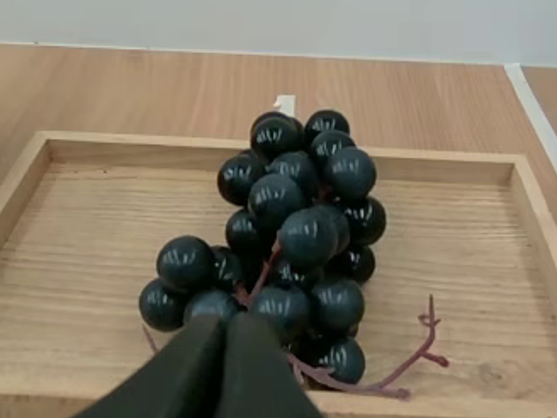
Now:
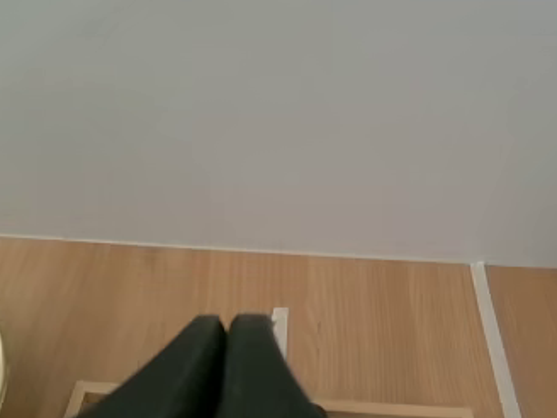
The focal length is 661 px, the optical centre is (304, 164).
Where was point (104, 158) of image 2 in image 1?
out of view
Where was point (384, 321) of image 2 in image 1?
[409, 107]
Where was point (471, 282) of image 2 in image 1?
[506, 79]
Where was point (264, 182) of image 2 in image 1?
out of view
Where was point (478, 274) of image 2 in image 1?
[513, 73]
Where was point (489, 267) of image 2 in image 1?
[527, 68]
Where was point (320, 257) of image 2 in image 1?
[330, 59]
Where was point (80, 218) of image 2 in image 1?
[52, 12]
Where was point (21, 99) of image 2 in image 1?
out of view
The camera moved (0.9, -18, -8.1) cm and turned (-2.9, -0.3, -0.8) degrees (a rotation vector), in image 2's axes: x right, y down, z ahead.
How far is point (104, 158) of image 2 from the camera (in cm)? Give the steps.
Match in image 1: out of view, so can't triangulate
Depth by eye ≈ 50.4 cm
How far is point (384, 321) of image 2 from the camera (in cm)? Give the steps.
Match in image 1: (409, 107)
Lens distortion: small
Without the rotation = (409, 107) rotated by (2.9, 0.3, 0.8) degrees = (414, 75)
Parallax in y = 75 − 321 = -246 px
Pixels from centre = 75 − 164 = -89 px
Depth = (focal length × move down − pixels from centre × move ahead) / parallax = (661 × (-18) − (-89) × (-8.1)) / (-246) = (-11898 − 720.9) / (-246) = -12618.9 / (-246) = 51.3 cm
